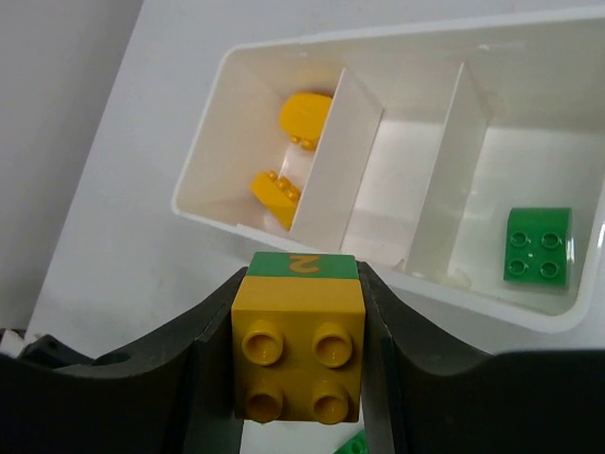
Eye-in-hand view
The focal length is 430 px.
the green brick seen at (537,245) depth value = 9.2 inches.
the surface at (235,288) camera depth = 4.7 inches.
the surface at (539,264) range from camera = 9.1 inches.
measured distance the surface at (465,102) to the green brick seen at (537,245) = 3.6 inches.
